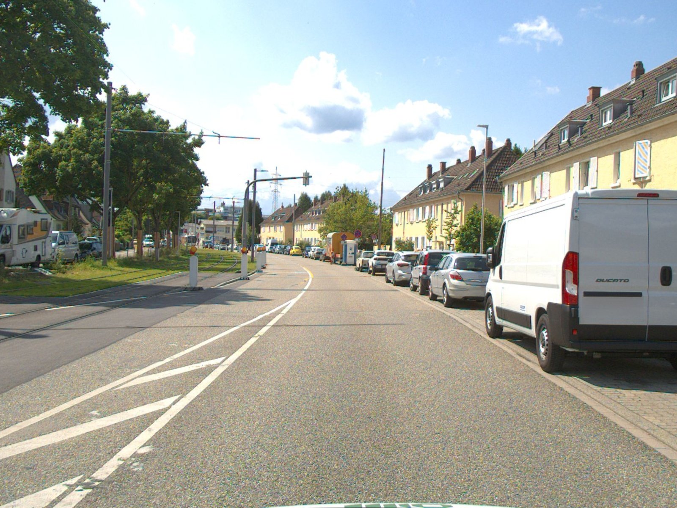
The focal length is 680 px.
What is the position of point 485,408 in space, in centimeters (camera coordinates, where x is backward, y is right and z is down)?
(-647, 140, 141)

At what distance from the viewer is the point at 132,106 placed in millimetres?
47377

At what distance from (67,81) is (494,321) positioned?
64.1 feet

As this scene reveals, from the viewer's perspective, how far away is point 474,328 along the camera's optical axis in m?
13.0

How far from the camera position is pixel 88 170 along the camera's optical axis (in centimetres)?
4477

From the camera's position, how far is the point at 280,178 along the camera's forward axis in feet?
136

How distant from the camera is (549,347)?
8802 mm

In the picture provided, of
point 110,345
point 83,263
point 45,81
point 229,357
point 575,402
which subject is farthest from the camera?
point 83,263

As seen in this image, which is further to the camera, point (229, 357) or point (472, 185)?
point (472, 185)

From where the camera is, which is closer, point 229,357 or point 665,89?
point 229,357

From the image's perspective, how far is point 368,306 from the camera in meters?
17.9

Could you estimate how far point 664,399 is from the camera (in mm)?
6861

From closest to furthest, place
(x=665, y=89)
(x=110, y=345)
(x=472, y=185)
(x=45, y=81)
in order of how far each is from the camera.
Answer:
(x=110, y=345), (x=45, y=81), (x=665, y=89), (x=472, y=185)

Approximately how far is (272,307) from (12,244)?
19125 millimetres

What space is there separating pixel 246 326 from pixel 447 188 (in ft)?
172

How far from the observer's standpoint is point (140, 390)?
7.27 metres

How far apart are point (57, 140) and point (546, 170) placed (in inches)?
1332

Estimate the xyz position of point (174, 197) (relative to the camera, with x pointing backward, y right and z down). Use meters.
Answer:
(-69.66, -16.58, -5.46)

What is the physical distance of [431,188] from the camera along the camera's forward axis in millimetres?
70381

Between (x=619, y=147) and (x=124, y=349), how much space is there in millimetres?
24058

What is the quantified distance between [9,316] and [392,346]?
855cm

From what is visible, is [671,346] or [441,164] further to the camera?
[441,164]

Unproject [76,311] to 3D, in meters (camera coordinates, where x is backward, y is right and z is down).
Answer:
(-15.89, -5.99, 1.26)
